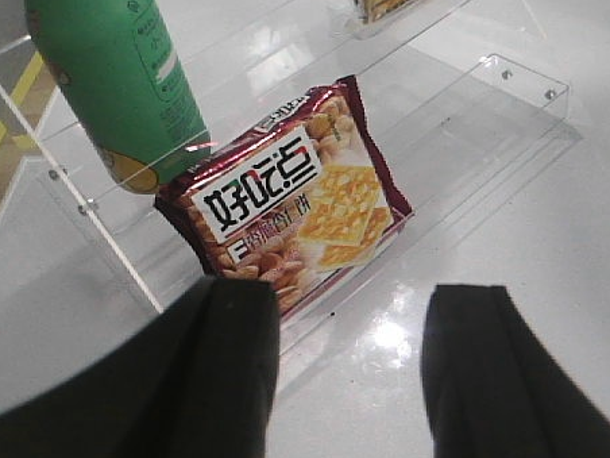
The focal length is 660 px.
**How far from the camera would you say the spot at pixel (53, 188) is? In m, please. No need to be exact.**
0.60

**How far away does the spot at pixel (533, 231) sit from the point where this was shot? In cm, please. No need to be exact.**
46

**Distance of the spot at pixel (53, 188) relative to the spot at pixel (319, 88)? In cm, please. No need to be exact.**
30

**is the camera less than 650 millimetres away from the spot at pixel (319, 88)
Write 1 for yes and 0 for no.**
1

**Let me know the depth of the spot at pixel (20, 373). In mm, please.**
482

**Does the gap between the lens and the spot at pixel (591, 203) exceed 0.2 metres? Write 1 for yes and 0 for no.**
1

